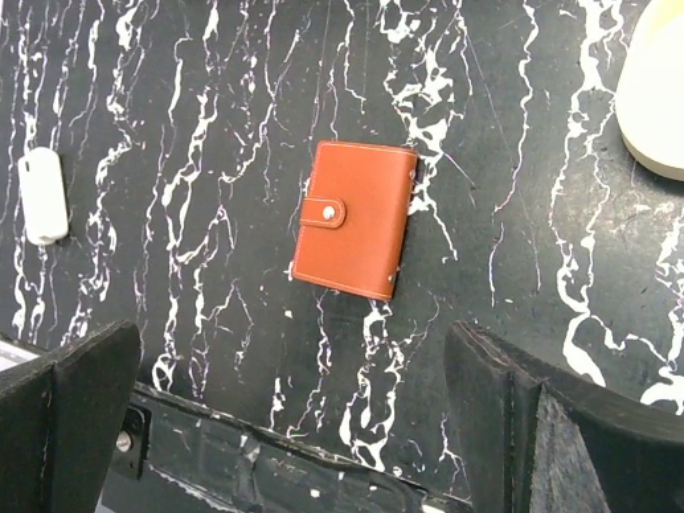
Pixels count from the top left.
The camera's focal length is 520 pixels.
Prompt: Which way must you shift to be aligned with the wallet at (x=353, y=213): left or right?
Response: right

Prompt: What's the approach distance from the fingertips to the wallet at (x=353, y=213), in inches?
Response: 7 inches

